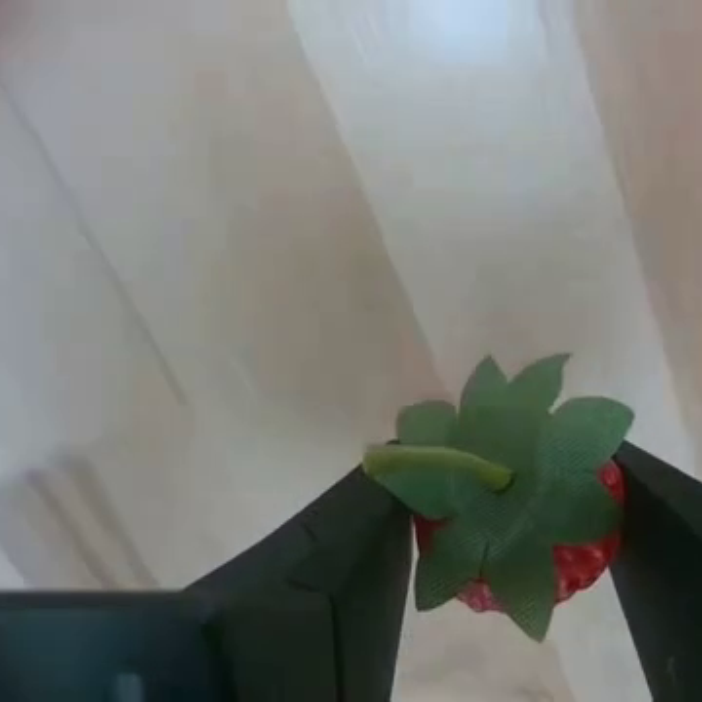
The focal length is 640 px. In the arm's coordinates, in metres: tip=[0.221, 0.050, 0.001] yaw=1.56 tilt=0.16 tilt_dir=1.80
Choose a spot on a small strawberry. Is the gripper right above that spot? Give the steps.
Small strawberry: at (507, 511)
Spot straight below the gripper: (509, 464)
Gap right in the image ≈ -0.006 m
Gap up in the image ≈ 0.004 m
Image right, in the arm's axes = (cos(yaw), sin(yaw)) = (cos(1.56), sin(1.56)) = (0.011, 1.000)
Image up, in the arm's axes = (-sin(yaw), cos(yaw)) = (-1.000, 0.011)
Move = gap right · image right + gap up · image up = -0.006 · (0.011, 1.000) + 0.004 · (-1.000, 0.011) = (-0.004, -0.006) m
Target = tip + move = (0.221, 0.050) + (-0.004, -0.006) = (0.217, 0.044) m
Length of the move = √((-0.004)² + (-0.006)²) = 0.007 m
Lined up (within 0.02 m)? 0.007 < 0.02, so yes
